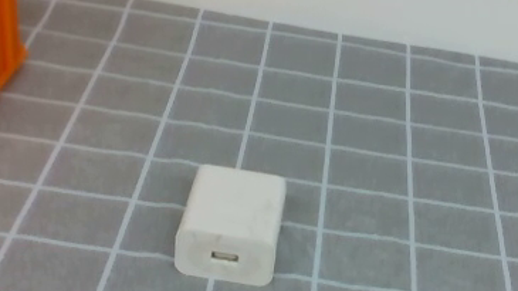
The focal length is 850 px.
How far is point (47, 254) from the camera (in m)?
0.40
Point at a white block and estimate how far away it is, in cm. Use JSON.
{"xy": [232, 226], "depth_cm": 38.9}
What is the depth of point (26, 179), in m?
0.44
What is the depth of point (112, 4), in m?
0.58
